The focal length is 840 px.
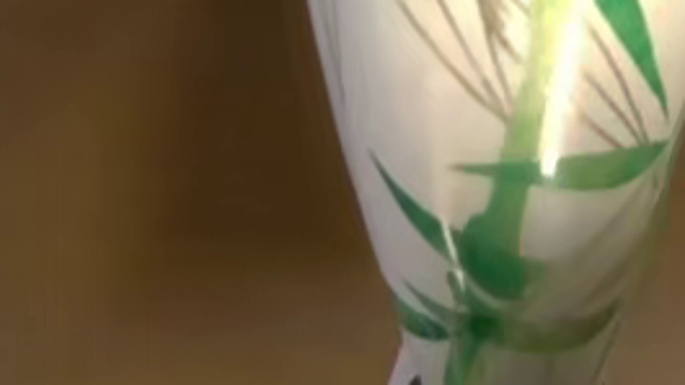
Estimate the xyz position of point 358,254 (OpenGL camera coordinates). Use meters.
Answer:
(0.006, -0.018, -0.252)

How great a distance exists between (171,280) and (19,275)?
47 mm

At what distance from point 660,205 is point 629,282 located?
0.024m

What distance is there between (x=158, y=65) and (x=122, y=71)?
0.037 ft

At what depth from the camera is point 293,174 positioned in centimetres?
25.6

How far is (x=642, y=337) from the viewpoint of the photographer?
23.4 centimetres

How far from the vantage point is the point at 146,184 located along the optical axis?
0.874 ft

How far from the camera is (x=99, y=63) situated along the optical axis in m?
0.270

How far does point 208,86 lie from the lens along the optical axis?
262 mm

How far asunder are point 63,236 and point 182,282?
0.039m

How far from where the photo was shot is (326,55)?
0.831 ft

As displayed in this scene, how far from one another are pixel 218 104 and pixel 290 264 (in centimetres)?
5.3

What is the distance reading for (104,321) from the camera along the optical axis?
0.883 feet

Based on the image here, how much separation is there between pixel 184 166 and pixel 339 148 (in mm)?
47

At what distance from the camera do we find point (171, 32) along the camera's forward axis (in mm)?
265

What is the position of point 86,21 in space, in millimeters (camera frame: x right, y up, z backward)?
(-77, 53, -271)

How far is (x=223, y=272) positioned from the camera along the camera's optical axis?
0.856 feet

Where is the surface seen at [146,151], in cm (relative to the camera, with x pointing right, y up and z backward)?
(-5.7, 1.3, -26.7)
